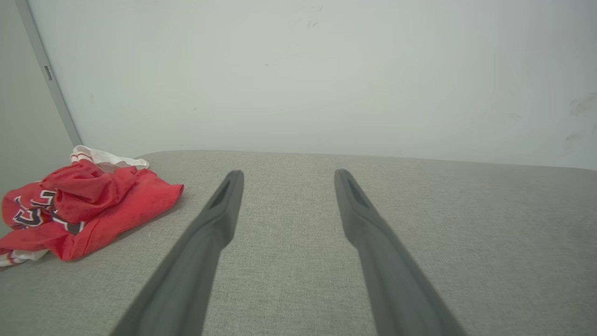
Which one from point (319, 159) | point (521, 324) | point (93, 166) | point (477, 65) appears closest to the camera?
point (521, 324)

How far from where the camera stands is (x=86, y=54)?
1.866ft

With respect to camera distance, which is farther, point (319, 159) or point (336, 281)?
point (319, 159)

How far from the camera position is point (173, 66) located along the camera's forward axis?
1.877 ft

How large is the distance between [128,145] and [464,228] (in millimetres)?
854

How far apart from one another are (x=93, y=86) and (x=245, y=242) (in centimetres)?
68.8

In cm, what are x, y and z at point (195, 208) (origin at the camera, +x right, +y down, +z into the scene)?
(-13.9, 6.5, 30.7)

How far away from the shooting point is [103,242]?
0.247 metres

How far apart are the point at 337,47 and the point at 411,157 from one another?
0.361m

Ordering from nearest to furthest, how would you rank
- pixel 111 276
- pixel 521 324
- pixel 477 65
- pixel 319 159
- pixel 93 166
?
1. pixel 521 324
2. pixel 111 276
3. pixel 93 166
4. pixel 319 159
5. pixel 477 65

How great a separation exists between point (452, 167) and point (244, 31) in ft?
1.761

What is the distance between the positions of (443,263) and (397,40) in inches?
18.94

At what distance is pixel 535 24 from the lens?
0.475m

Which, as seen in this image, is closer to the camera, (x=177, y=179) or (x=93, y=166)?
(x=93, y=166)

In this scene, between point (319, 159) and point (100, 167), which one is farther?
point (319, 159)

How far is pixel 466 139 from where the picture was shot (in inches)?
24.04

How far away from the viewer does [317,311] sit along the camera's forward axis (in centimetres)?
19.5

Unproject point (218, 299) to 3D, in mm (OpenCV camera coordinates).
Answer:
(-71, 126, 202)

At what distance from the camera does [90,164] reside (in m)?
0.274

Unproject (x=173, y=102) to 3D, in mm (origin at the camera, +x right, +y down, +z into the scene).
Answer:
(-340, -159, 618)

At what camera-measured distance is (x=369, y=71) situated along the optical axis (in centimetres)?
54.9

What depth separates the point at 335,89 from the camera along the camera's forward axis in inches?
22.60

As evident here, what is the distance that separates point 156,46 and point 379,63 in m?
0.549
